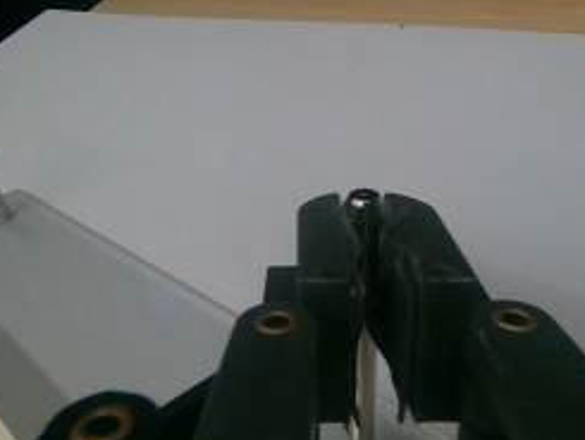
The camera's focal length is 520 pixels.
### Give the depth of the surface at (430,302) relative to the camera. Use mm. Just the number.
73

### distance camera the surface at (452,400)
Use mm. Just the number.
77

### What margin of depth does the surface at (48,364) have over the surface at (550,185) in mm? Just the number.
27

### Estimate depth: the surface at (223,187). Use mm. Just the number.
217

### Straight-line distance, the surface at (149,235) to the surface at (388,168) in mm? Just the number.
99

